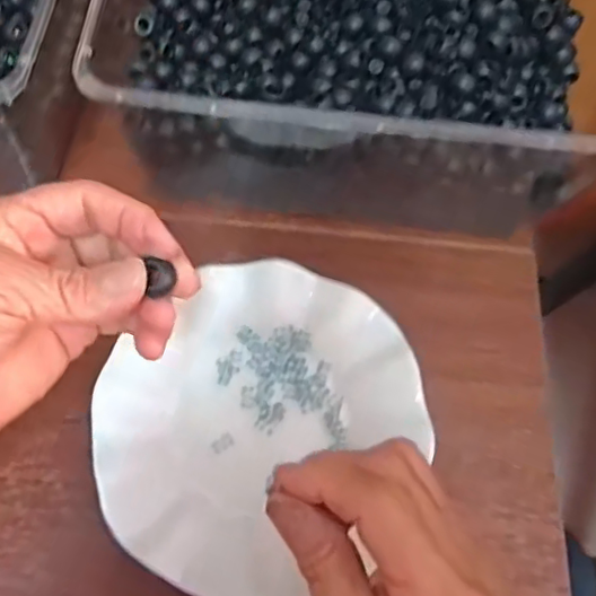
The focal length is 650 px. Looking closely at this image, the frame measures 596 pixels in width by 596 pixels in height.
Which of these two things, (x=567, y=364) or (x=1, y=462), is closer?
(x=1, y=462)

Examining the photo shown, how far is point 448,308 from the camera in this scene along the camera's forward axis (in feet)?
1.41

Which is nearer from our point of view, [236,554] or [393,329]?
[236,554]

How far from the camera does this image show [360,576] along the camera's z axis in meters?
0.25

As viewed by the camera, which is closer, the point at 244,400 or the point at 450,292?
the point at 244,400

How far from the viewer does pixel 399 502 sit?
24.1cm

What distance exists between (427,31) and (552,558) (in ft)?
0.99

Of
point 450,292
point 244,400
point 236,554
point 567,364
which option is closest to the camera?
point 236,554

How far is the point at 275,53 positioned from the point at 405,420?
225mm

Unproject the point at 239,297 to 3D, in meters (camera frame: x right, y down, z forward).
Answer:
(-0.037, -0.001, 0.403)

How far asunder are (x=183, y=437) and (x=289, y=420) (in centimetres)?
6.3

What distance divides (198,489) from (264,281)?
12.7 cm

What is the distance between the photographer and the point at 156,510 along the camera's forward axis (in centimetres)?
35.3

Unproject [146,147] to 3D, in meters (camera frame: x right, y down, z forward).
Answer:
(-0.088, -0.088, 0.362)

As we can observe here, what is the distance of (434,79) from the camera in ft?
1.19

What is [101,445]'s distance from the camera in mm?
355

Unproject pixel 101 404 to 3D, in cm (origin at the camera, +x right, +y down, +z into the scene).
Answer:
(-11.2, 6.0, 36.3)

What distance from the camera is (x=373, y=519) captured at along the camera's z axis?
238 mm

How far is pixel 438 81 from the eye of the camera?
36.2 cm

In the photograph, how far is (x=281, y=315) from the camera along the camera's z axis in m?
0.41

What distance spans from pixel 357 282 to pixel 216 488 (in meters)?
0.16

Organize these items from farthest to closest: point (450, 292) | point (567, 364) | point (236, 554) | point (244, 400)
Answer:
1. point (567, 364)
2. point (450, 292)
3. point (244, 400)
4. point (236, 554)

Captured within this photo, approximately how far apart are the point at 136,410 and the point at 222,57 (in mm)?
215
